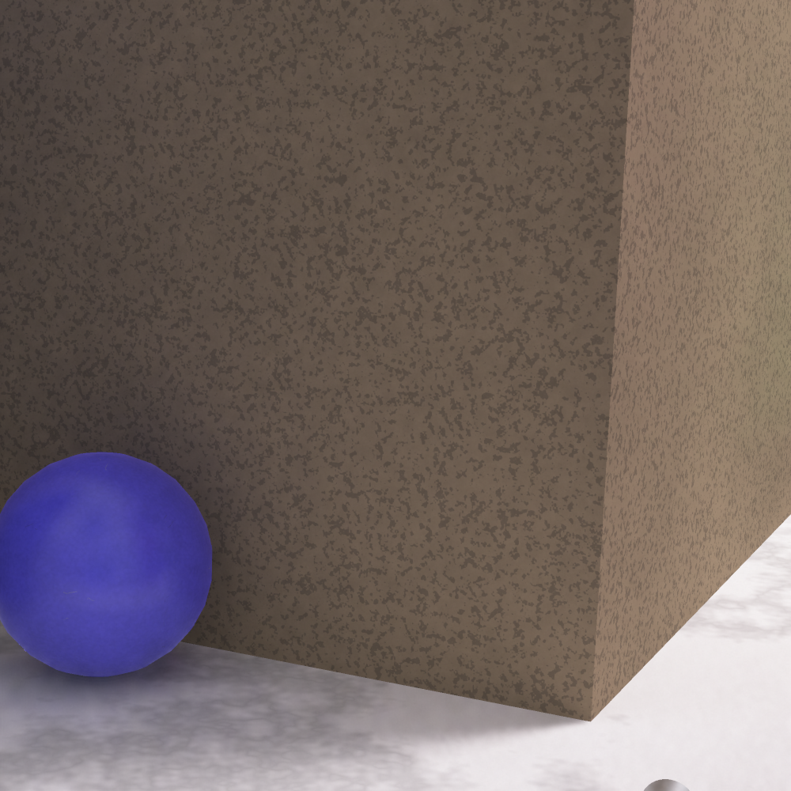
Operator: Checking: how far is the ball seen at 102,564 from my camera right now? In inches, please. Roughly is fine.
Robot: It's roughly 12 inches from the lens.
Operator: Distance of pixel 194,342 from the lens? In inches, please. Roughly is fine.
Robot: Maybe 13 inches.
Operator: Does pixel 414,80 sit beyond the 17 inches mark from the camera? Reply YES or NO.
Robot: NO.
